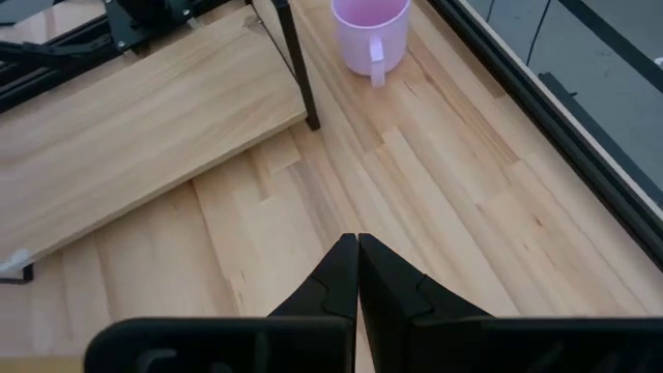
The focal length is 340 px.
* **light purple mug visible:** yes
